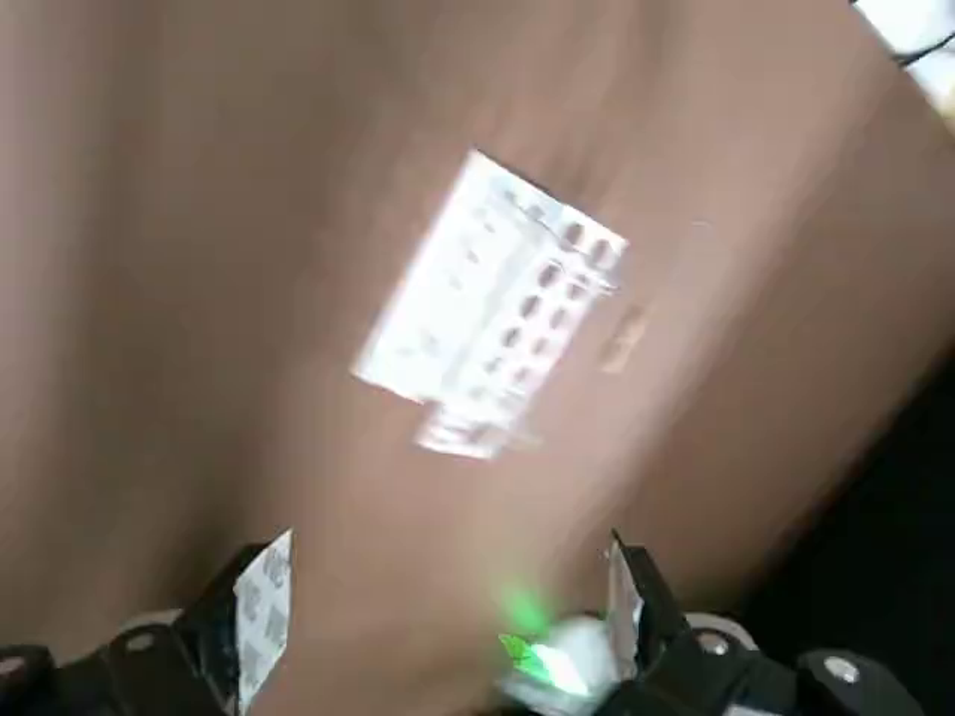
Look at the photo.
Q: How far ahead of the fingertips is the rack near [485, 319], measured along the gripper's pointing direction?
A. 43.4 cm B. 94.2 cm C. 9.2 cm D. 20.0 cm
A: A
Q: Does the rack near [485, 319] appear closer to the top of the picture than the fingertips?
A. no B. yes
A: B
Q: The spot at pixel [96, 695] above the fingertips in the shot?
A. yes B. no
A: B
